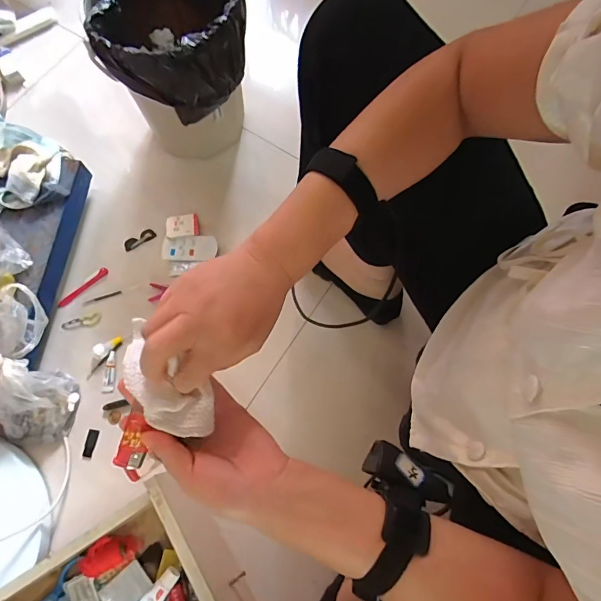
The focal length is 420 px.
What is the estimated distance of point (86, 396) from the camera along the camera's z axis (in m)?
0.71

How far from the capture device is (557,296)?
0.834 feet

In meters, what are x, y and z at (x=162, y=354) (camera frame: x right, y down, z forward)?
(-0.096, 0.038, 0.293)

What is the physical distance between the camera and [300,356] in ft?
2.63

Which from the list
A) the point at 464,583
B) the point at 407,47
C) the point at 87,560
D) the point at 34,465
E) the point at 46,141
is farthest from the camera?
the point at 46,141

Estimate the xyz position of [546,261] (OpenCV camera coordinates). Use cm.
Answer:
(20.9, -3.4, 35.7)

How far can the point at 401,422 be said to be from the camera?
706mm

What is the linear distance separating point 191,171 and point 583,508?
821 mm

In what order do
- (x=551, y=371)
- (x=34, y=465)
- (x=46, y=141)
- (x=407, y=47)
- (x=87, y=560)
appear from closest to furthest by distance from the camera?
(x=551, y=371), (x=407, y=47), (x=87, y=560), (x=34, y=465), (x=46, y=141)

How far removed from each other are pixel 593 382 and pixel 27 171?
86.2 cm

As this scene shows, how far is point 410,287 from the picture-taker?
0.54 metres

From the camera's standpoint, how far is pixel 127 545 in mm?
608

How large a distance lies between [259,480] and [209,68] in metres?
0.60

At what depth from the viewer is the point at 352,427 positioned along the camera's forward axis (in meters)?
0.73

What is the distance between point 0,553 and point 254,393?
42.0cm

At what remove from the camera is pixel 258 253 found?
13.27 inches

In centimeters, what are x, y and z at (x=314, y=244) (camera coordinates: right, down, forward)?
(1.2, -4.6, 34.5)

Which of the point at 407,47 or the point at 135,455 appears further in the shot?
the point at 407,47

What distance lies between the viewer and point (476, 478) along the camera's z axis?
353 mm

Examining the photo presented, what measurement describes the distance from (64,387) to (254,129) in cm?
61.3

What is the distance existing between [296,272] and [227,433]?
0.14 m

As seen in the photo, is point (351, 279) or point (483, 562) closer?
point (483, 562)

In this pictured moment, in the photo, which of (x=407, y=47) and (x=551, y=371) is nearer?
(x=551, y=371)
